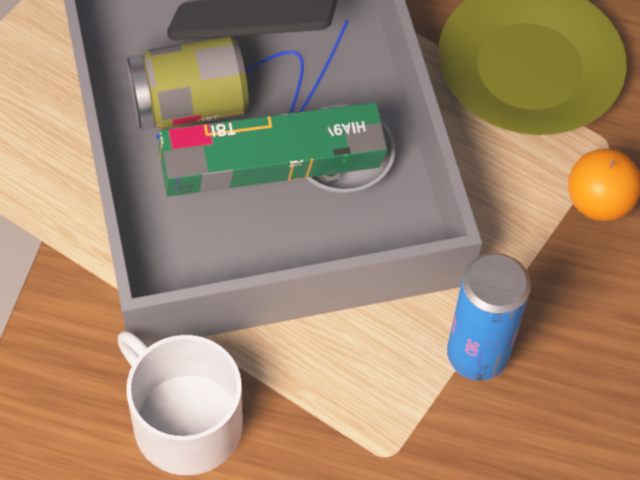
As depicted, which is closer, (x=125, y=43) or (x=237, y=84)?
(x=237, y=84)

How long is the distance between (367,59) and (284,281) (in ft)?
0.958

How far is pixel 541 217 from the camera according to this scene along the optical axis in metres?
1.406

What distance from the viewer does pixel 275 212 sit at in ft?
4.586

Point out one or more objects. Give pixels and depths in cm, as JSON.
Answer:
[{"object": "phone", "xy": [249, 17], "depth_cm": 142.1}, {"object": "can", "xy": [487, 315], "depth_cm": 121.8}]

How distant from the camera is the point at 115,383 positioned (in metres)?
1.317

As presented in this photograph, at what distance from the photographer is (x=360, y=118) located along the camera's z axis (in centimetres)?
136.7

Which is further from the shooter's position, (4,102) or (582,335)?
(4,102)

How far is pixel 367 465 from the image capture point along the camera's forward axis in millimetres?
1287

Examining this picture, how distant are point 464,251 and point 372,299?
94 millimetres

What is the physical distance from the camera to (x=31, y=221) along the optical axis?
1390mm

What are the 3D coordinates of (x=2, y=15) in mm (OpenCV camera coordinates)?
(-466, -329, 2317)

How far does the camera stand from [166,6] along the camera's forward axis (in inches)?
59.28

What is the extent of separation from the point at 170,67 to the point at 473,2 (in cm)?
31.0

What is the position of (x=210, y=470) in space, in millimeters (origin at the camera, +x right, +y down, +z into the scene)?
(-89, 187, 1282)

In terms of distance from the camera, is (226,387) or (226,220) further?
(226,220)

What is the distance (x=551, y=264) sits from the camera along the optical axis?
54.47 inches

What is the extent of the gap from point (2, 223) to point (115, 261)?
0.899 metres
